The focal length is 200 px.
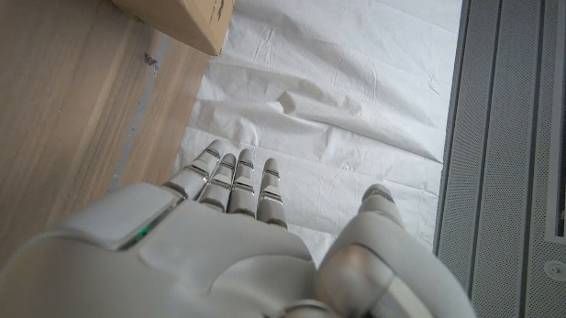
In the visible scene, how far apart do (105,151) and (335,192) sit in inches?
21.68

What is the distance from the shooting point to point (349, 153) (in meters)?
0.670

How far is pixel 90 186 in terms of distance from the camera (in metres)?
0.212

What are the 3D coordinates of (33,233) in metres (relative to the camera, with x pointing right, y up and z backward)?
(-0.208, -0.057, -0.159)

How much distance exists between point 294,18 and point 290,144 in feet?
1.219

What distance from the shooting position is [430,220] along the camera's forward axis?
0.713 meters

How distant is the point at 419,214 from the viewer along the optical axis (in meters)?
0.703

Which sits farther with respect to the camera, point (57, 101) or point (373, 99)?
point (373, 99)

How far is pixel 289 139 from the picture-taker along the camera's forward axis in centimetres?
62.0

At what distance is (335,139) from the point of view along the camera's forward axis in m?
0.658

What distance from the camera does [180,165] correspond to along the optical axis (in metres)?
0.520

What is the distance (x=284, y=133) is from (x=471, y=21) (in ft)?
6.481

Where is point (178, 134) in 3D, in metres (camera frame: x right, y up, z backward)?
(-0.253, 0.055, -0.482)

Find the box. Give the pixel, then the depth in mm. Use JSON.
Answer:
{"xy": [183, 17], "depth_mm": 146}

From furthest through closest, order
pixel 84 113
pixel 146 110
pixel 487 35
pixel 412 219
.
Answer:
pixel 487 35, pixel 412 219, pixel 146 110, pixel 84 113

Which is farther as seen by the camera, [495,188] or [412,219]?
[495,188]

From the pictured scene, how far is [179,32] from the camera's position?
0.197 metres

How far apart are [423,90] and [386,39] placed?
214mm
